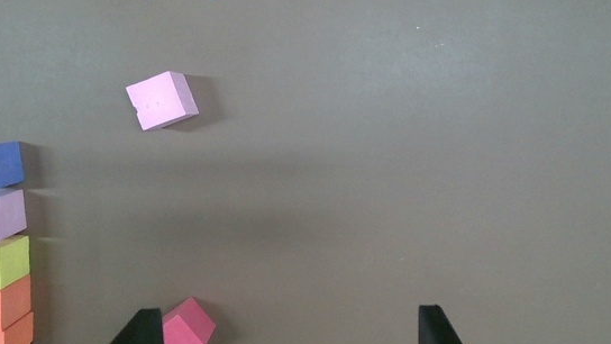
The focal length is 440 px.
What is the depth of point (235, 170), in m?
0.625
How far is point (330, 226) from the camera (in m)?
0.630
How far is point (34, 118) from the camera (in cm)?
62.7
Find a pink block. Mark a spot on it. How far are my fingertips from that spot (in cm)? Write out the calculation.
Where the fingertips would meet: at (291, 311), depth ≈ 16.4 cm
Pink block: at (164, 101), depth ≈ 55.7 cm
Forward = object depth − fingertip depth = 55.7 − 16.4 = 39.3 cm
Right of the fingertips ≈ -18.9 cm
Down from the fingertips ≈ -12.6 cm
Total distance = √(forward² + right² + down²) = √(39.3² + (-18.9)² + (-12.6)²) = 45.4 cm
